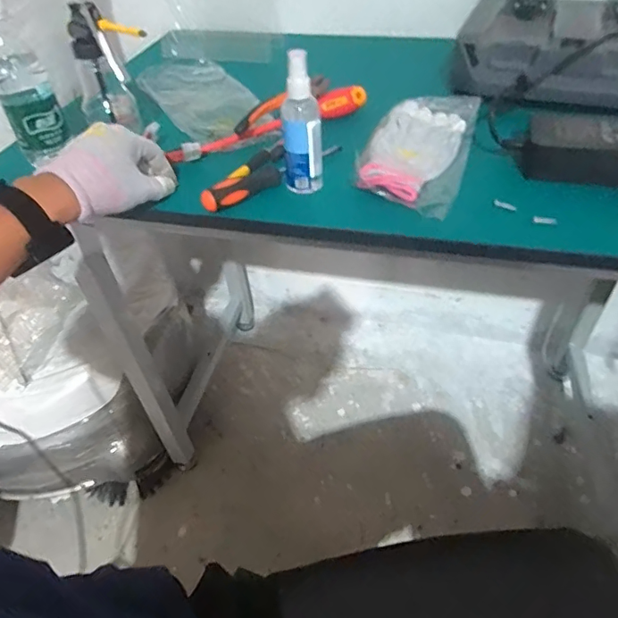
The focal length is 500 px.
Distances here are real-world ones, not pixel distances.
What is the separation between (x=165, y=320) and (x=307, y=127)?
2.197 feet

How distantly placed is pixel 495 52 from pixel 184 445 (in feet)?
3.016

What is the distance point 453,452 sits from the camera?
43.62 inches

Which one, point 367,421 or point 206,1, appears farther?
point 367,421

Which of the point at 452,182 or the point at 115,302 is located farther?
the point at 115,302

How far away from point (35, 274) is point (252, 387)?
597mm

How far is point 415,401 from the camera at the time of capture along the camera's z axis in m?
1.209

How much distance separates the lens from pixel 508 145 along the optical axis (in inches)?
21.39

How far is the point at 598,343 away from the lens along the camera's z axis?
47.97 inches

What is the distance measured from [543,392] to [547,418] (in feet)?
0.237

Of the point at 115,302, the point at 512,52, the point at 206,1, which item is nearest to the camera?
the point at 512,52

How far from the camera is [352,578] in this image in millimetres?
500

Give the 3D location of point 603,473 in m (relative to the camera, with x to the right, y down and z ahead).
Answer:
(0.599, 0.336, 1.023)

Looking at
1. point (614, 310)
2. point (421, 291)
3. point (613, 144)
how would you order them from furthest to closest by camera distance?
point (421, 291)
point (614, 310)
point (613, 144)

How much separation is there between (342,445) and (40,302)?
682mm

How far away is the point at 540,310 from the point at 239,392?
758mm

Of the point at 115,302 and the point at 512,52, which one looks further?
the point at 115,302

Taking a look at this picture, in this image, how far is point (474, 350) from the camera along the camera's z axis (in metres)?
1.308

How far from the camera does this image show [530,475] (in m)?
1.054

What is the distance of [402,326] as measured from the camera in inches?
53.68

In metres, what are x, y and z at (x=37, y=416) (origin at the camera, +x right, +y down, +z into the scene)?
(-0.499, 0.197, 0.921)

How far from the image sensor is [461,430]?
1.147 metres

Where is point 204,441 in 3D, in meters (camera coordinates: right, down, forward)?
(-0.240, 0.306, 1.160)
